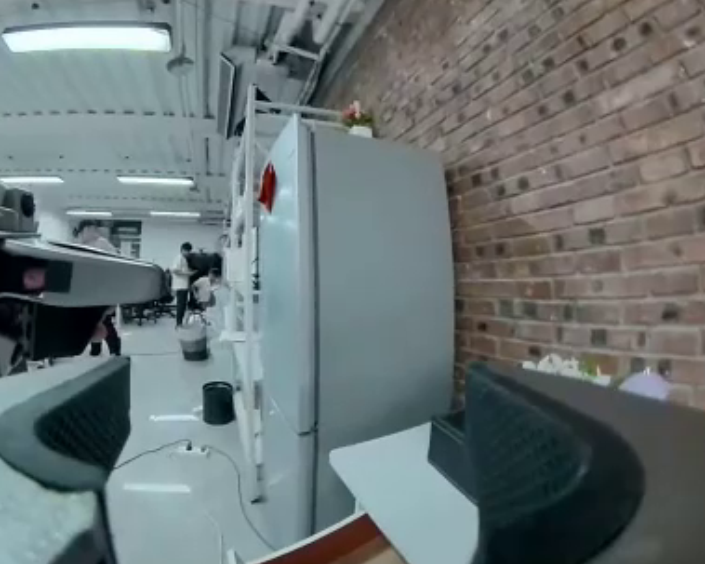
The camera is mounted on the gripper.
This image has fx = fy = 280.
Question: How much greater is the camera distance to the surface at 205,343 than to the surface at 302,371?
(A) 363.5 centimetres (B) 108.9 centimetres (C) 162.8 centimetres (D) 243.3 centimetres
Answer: (D) 243.3 centimetres

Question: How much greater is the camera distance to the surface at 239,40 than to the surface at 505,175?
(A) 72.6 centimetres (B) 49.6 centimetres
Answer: (A) 72.6 centimetres

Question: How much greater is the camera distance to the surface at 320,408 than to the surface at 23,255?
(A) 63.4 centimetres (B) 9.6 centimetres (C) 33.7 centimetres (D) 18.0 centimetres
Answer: (A) 63.4 centimetres

